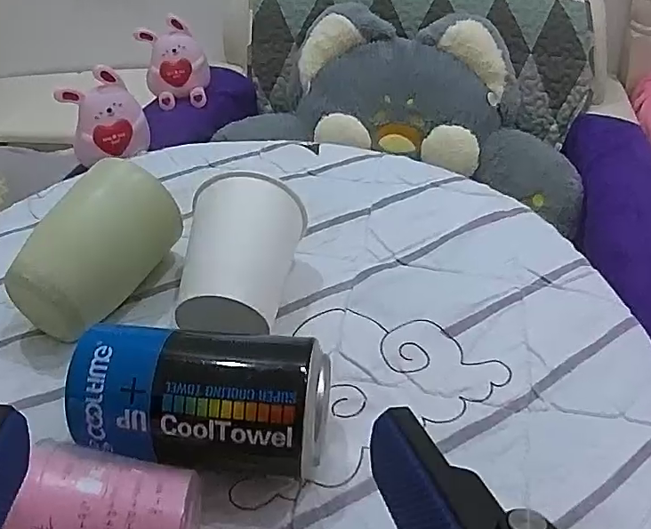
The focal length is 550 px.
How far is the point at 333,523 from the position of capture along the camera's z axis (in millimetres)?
222

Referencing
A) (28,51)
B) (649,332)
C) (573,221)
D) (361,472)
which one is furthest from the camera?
(28,51)

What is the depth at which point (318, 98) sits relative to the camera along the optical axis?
0.90 m

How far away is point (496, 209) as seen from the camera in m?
0.40

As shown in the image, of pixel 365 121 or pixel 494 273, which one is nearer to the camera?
pixel 494 273

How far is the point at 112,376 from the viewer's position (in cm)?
21.6

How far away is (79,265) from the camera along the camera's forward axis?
285 mm

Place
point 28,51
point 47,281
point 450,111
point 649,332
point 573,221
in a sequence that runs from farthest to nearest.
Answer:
point 28,51 > point 450,111 > point 573,221 > point 649,332 > point 47,281

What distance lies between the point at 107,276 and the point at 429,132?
2.147 ft

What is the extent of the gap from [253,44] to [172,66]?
0.20 meters

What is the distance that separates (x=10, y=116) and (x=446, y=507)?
1469mm

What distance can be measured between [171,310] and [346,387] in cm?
12.2

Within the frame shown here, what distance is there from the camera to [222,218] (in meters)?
0.30

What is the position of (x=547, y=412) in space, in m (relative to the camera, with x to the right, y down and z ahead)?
(0.119, 0.074, 0.263)

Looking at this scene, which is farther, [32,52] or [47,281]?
[32,52]

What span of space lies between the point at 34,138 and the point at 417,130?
0.86m

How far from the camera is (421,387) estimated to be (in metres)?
0.28

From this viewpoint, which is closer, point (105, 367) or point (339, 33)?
point (105, 367)

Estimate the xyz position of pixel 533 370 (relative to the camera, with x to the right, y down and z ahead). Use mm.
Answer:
(117, 56, 284)

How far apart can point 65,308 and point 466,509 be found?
256mm

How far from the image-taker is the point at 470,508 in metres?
0.08

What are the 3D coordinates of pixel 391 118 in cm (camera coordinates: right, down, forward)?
(11.2, -23.0, 85.7)

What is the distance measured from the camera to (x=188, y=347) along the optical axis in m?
0.23
